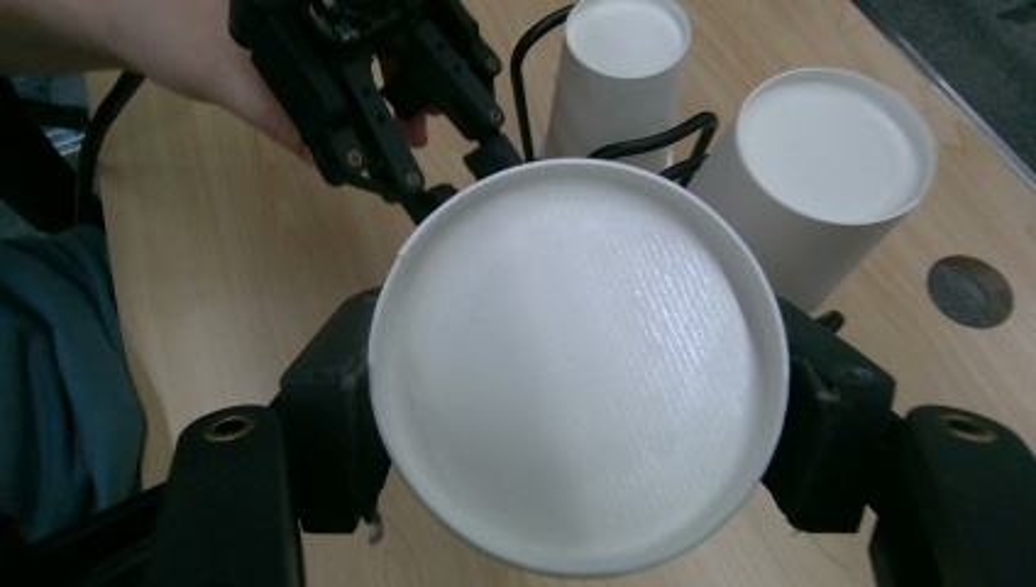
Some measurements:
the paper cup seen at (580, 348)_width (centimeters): 5.7
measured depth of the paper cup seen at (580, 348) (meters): 0.075
